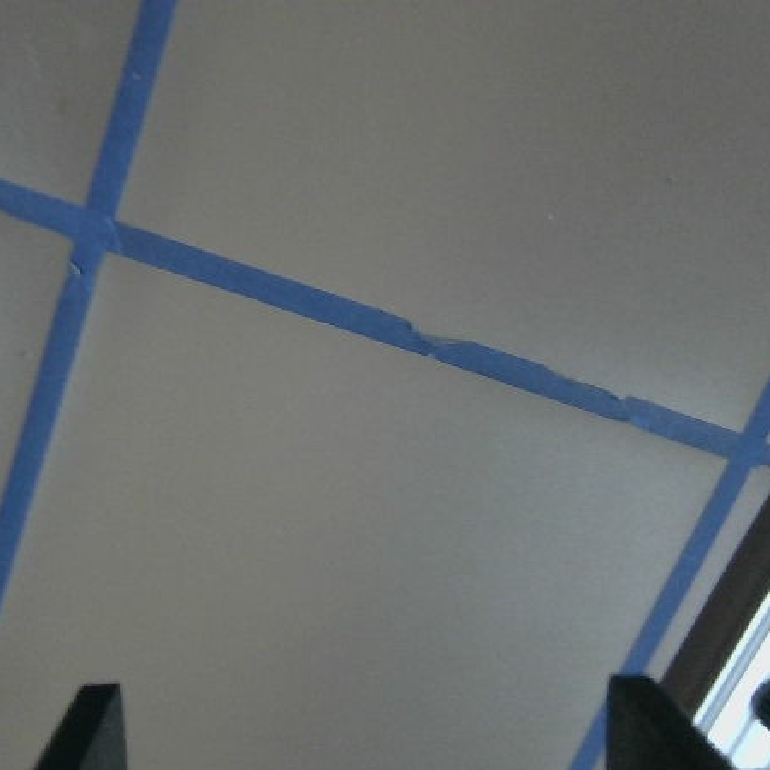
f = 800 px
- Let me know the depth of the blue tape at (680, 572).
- 30.0 cm
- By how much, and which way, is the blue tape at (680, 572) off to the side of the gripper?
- 13.0 cm to the right
